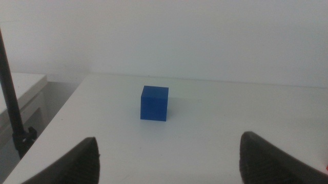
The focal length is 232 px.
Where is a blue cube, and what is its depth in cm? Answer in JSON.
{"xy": [154, 102], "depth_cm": 44.1}
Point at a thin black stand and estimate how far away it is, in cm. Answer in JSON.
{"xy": [13, 112], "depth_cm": 43.7}
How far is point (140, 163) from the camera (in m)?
0.356
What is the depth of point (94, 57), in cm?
62.7
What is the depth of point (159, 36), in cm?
59.3
